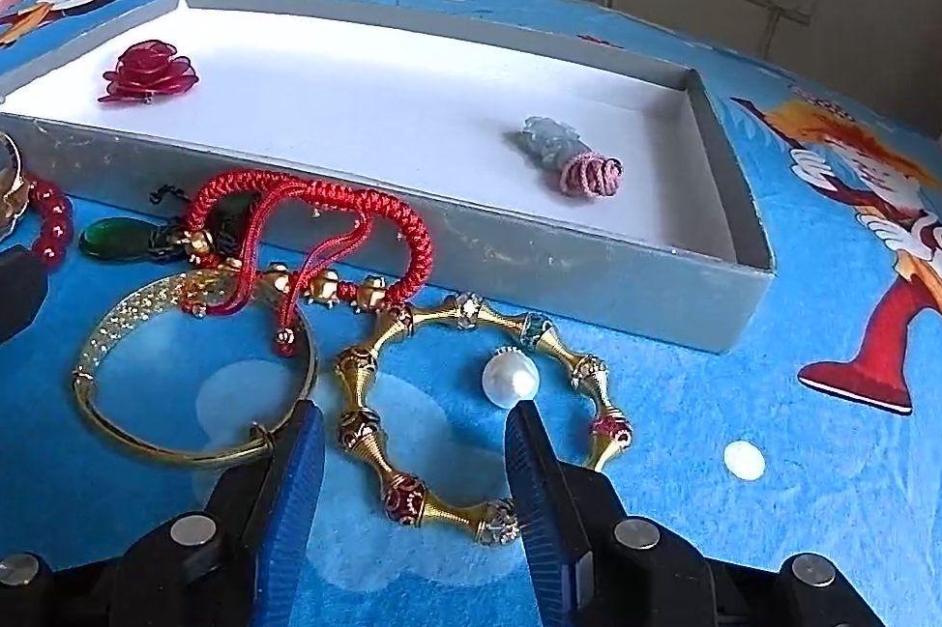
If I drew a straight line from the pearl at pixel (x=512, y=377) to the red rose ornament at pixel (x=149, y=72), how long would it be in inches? Roughly 8.2 inches.
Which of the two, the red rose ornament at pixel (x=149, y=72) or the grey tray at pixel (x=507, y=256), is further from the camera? Looks like the red rose ornament.
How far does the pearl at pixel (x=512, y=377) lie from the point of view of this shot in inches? That's 5.5 inches.
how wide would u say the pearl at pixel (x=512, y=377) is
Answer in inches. I'd say 0.6 inches.
